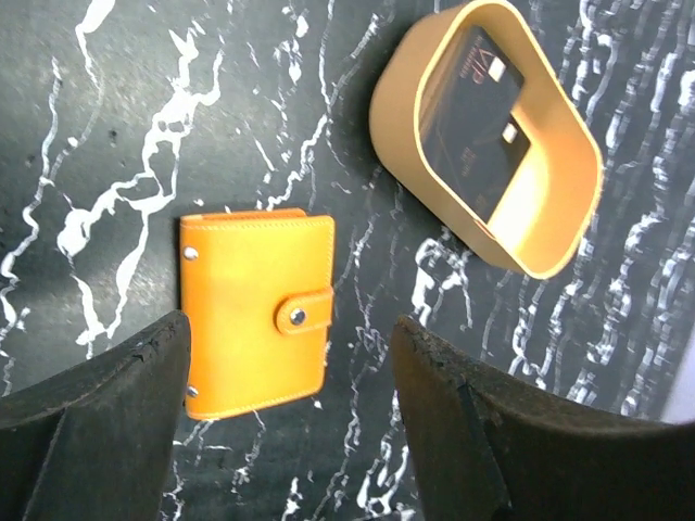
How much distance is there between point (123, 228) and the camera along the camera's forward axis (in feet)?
0.666

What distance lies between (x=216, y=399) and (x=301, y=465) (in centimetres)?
9.9

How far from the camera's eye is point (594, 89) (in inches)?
15.67

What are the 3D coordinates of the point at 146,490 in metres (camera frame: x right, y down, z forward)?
(-0.045, 0.052, 0.100)

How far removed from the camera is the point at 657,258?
54.5 centimetres

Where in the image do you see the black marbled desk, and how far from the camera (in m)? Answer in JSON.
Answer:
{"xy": [7, 130], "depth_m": 0.168}

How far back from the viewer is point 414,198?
307mm

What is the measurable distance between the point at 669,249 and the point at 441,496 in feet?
1.869

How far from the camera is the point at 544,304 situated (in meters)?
0.431

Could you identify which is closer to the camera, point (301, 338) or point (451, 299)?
point (301, 338)

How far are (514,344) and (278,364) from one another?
24.4 centimetres

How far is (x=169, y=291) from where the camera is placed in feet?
0.730

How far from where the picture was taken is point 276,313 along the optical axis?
0.792 feet

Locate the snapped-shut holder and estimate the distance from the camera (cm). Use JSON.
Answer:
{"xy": [245, 315], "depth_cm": 23.1}

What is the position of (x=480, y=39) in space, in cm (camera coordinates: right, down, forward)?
(7.2, -12.2, 26.7)

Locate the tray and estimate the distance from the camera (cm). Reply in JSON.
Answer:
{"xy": [397, 92], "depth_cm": 24.1}

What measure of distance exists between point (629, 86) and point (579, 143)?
0.466 feet

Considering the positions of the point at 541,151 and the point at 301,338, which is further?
the point at 541,151

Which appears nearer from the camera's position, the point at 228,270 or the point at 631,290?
the point at 228,270

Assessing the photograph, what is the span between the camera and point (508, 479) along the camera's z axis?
0.225 feet
